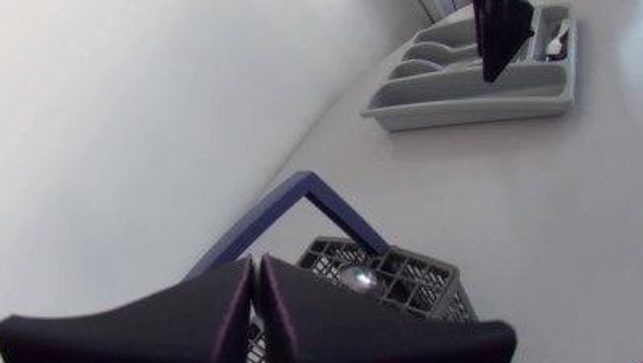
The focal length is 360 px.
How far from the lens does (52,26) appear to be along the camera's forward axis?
497 millimetres

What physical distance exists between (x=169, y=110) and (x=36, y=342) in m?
0.700

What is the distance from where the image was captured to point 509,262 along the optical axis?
0.310m

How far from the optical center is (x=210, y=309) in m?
0.061

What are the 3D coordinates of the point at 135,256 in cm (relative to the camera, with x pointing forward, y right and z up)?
(60.7, -34.3, -14.4)

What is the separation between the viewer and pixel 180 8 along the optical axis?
2.208ft

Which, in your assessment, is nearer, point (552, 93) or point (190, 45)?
point (552, 93)

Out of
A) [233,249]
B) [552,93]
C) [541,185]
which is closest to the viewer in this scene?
[233,249]

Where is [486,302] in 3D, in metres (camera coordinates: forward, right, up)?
(0.295, 0.154, -0.108)

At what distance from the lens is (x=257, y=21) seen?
80.1cm

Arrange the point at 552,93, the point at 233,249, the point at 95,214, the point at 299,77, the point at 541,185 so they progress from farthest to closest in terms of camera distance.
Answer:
the point at 299,77, the point at 95,214, the point at 552,93, the point at 541,185, the point at 233,249

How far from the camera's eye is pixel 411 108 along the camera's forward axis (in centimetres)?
52.8

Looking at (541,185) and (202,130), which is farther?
(202,130)

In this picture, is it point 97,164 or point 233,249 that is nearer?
point 233,249

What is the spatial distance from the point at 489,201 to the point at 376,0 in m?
0.945

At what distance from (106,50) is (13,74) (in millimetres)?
191

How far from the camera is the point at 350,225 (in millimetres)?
239

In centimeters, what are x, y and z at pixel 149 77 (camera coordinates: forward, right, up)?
(63.3, -33.0, 20.4)

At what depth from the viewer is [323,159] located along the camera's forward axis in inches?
27.74

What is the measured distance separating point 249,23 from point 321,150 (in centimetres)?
35.0

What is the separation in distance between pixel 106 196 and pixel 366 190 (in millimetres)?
456

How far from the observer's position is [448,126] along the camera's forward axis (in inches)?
20.81

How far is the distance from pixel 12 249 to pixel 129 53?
437mm
